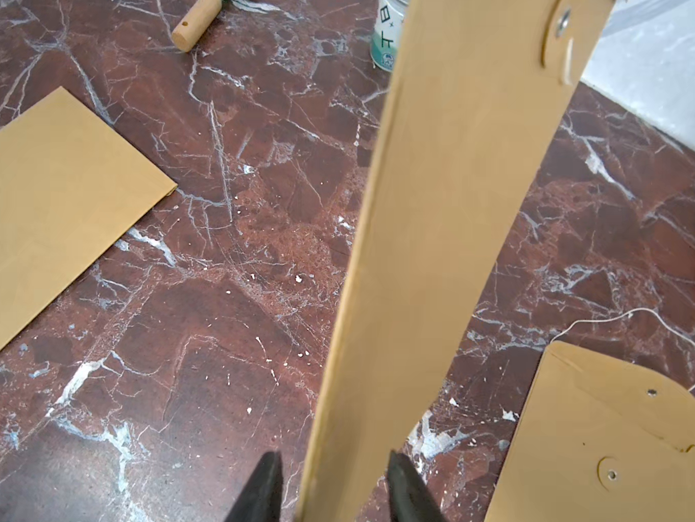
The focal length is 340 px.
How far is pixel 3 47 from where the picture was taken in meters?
0.370

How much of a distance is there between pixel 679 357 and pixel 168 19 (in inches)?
25.59

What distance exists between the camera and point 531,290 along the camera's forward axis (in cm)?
35.2

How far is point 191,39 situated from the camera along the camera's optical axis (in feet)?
1.262

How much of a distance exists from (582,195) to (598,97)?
0.144 metres

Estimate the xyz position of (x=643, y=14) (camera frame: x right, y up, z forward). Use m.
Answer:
(0.338, 0.262, 0.418)

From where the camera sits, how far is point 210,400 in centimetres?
27.7

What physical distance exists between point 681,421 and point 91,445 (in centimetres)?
50.6

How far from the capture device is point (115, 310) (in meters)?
0.291

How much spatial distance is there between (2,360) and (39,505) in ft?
0.365

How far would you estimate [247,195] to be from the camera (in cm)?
34.6

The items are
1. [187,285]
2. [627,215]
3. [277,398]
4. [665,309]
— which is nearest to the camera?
[277,398]

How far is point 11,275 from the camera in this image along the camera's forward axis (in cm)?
28.7

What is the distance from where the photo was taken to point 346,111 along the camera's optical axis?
0.398m

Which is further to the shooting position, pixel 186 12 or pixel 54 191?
pixel 186 12

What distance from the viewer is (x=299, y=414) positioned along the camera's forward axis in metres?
0.282

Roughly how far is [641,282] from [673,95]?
0.247 meters

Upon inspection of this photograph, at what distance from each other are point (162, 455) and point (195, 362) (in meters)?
0.068

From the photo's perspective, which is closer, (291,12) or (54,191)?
(54,191)

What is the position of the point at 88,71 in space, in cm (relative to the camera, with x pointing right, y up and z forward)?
(-28.7, 19.5, 37.3)

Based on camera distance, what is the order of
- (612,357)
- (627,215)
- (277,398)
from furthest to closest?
1. (627,215)
2. (612,357)
3. (277,398)

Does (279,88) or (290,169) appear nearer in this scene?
(290,169)

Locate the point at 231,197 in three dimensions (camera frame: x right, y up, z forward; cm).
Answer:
(-11.7, 5.9, 34.3)
